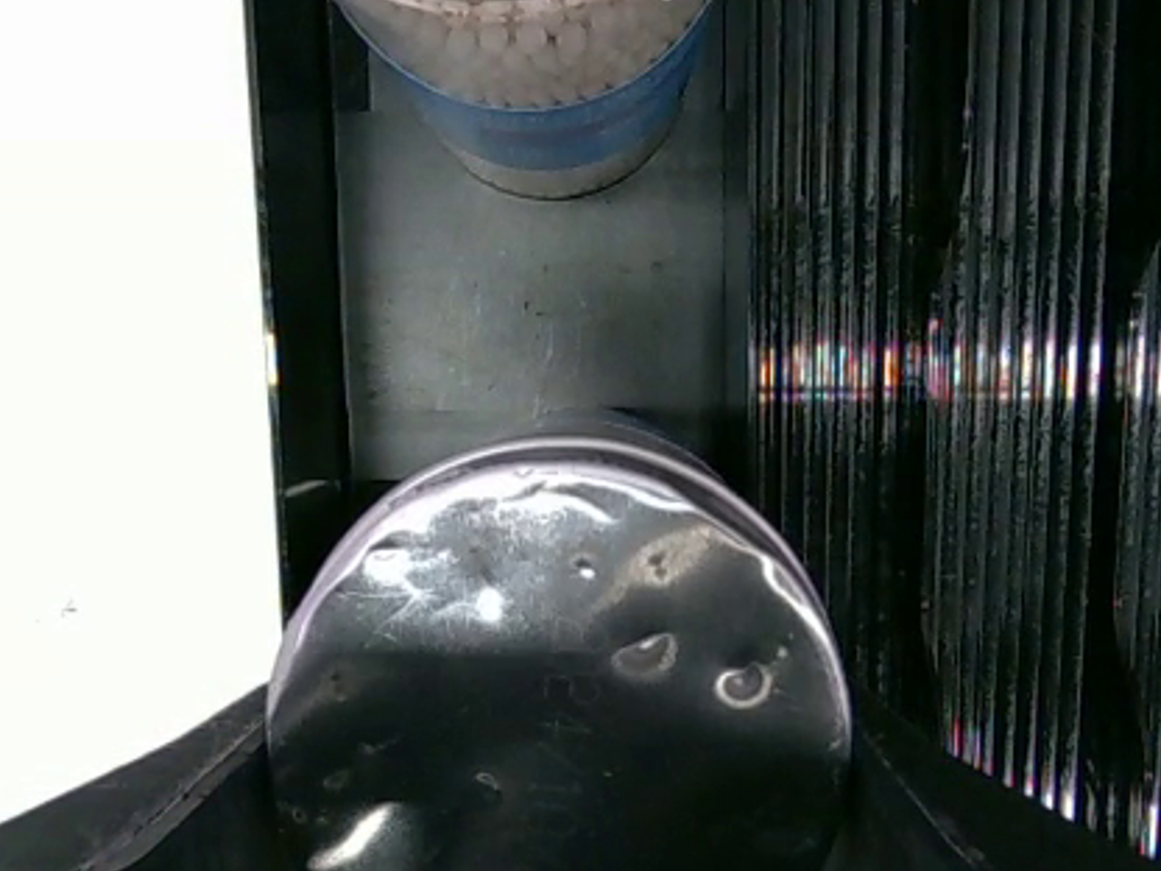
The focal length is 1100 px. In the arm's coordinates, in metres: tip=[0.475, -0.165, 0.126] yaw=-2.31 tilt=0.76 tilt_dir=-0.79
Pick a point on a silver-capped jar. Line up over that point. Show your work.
Silver-capped jar: at (559, 702)
Where the gripper would land: (573, 682)
Error right in the image: about -0.001 m
Error up in the image: about 0.009 m
Image right, in the arm's axes = (cos(yaw), sin(yaw)) = (cos(-2.31), sin(-2.31)) = (-0.674, -0.739)
Image up, in the arm's axes = (-sin(yaw), cos(yaw)) = (0.739, -0.674)
Move = error right * image right + error up * image up = -0.001 * (-0.674, -0.739) + 0.009 * (0.739, -0.674) = (0.007, -0.005) m
Target = tip + move = (0.475, -0.165) + (0.007, -0.005) = (0.482, -0.170) m
Distance to move = sqrt(0.007^2 + (-0.005)^2) = 0.009 m
Already lined up (within 0.02 m)? 0.009 < 0.02, so yes
